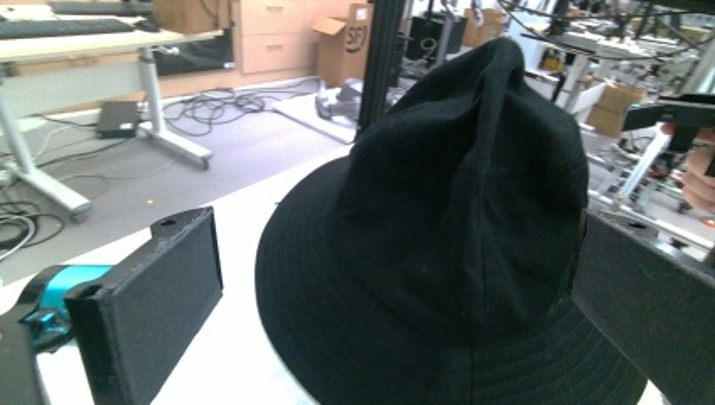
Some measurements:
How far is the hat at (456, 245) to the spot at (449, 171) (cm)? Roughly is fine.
4 cm.
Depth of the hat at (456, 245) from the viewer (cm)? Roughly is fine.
17 cm.
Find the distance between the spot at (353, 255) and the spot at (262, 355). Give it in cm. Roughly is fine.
20 cm.
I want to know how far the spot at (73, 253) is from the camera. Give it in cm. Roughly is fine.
126 cm.
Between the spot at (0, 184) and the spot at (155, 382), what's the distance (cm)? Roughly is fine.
199 cm.
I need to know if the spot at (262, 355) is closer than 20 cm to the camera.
No.
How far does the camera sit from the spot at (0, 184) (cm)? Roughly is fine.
147 cm.
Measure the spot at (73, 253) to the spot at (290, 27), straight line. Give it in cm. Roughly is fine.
234 cm.
